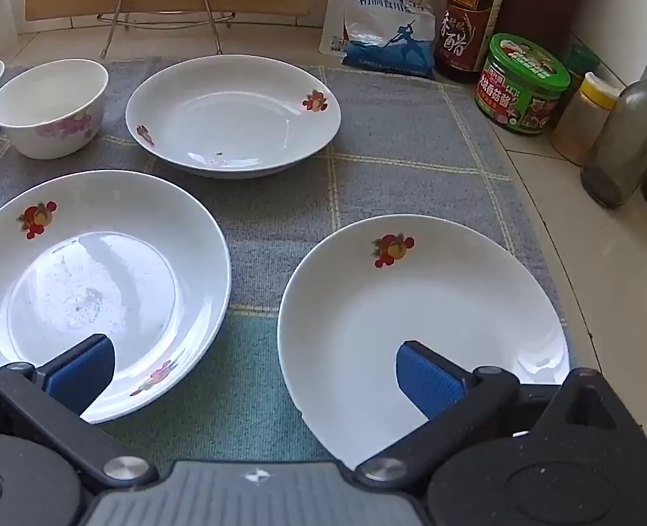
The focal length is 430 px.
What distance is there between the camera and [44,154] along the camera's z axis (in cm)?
29.5

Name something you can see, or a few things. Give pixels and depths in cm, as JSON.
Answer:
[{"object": "back plate", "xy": [234, 116], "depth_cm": 37.2}, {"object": "worktop", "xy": [625, 284], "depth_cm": 33.5}]

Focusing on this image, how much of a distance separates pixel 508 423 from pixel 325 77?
17.13 inches

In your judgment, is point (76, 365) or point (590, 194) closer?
point (76, 365)

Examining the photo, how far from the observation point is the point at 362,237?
279mm

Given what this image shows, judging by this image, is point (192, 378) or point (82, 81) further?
point (82, 81)

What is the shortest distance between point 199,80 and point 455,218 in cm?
26.5

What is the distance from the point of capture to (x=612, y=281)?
0.333 meters

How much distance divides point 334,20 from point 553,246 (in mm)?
361

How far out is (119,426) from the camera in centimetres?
20.5

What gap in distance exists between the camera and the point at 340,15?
476 mm

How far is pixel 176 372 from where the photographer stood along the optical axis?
20.1 centimetres

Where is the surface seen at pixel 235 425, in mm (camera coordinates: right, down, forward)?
(-45, 87, 219)

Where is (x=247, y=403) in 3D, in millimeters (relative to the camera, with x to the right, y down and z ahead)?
(-40, 77, 228)

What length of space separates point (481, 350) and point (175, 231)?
213 millimetres

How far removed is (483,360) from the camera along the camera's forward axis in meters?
0.266

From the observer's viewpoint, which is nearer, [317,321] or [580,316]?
[317,321]

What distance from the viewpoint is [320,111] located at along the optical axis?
37.1 cm
